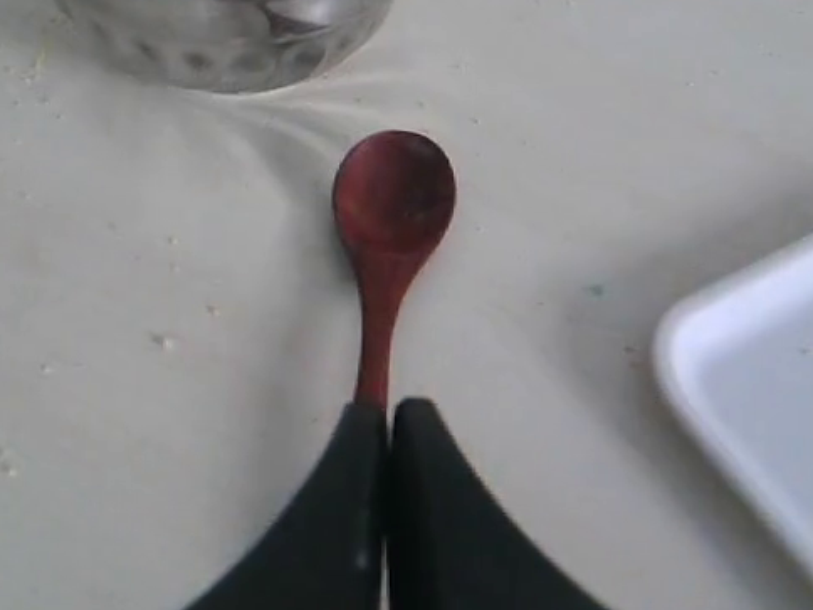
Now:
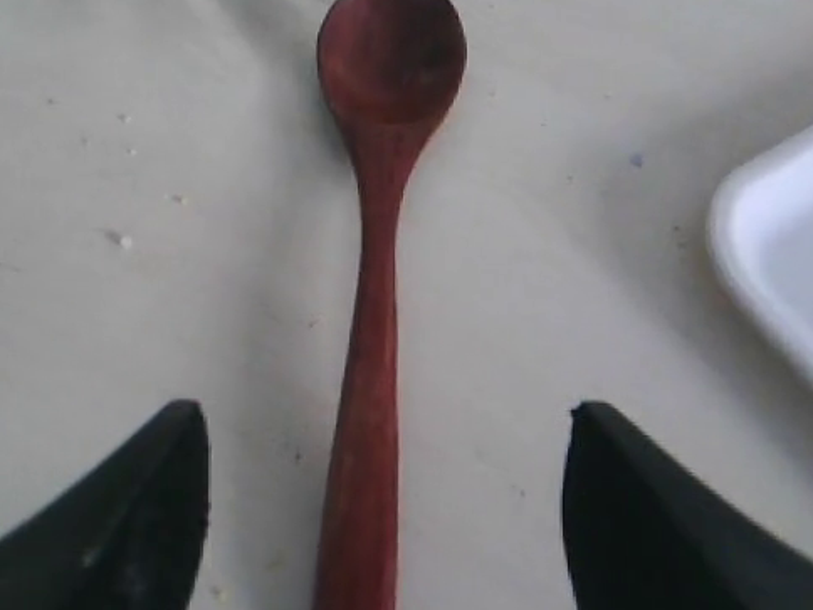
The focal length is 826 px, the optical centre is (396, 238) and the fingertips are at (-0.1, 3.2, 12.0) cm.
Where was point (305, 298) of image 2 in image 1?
[312, 397]
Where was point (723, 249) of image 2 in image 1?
[664, 369]
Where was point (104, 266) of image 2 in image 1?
[150, 363]
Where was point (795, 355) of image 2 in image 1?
[721, 462]
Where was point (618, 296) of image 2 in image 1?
[576, 406]
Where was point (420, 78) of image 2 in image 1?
[417, 216]
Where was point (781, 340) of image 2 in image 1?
[710, 448]
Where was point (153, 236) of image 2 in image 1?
[190, 339]
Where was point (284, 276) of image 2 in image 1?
[296, 377]
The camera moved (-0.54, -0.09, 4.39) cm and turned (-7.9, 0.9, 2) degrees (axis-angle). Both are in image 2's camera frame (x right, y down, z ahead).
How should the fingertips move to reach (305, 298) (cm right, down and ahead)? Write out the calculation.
Same point in image 1: (312, 397)
Lens distortion: small, but the point shifts too little to triangulate reliably
Estimated depth ≈ 19.9 cm
Right of the camera = (x - centre x) · depth / focal length = (305 - 396) · 19.9 / 826 = -2.2 cm
Down from the camera = (y - centre y) · depth / focal length = (298 - 238) · 19.9 / 826 = 1.4 cm
Offset = (right, down, depth) - fingertips = (-2.2, 1.4, 19.9) - (-0.1, 3.2, 12.0) = (-2.1, -1.8, 7.9) cm
Would closing now pinch that exact spot? no
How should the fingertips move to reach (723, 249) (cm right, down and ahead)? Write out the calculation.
Same point in image 1: (664, 369)
Lens distortion: small
Corrected for the turn = (664, 369) rotated by (7.9, -0.9, -2) degrees = (649, 245)
Shift in x = 649 - 723 = -74 px
Pixels from centre = 649 - 396 = 253 px
Depth = (focal length · move right - pixels from centre · move ahead) / shift = (826 · (-0.54) - 253 · 4.39) / (-74) = (-446.04 - 1110.67) / (-74) = -1556.71 / (-74) = 21.0 cm
Right of the camera = (x - centre x) · depth / focal length = (723 - 396) · 21.0 / 826 = 8.3 cm
Down from the camera = (y - centre y) · depth / focal length = (249 - 238) · 21.0 / 826 = 0.3 cm
Offset = (right, down, depth) - fingertips = (8.3, 0.3, 21.0) - (-0.1, 3.2, 12.0) = (8.4, -2.9, 9.0) cm
Would closing now pinch that exact spot? no
